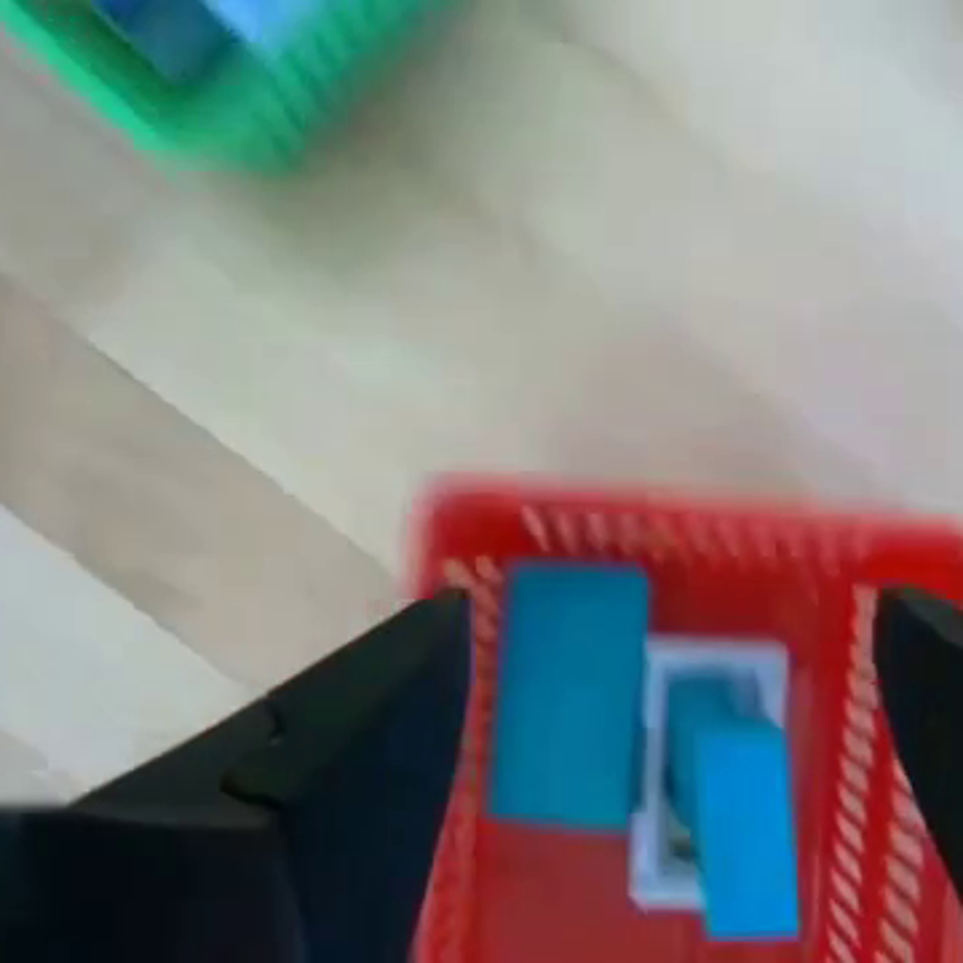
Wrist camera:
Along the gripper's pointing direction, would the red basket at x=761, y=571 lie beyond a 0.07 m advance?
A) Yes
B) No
A) Yes
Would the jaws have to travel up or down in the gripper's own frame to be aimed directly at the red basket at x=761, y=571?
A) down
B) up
A) down
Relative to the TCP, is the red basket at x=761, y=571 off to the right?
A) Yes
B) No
A) Yes
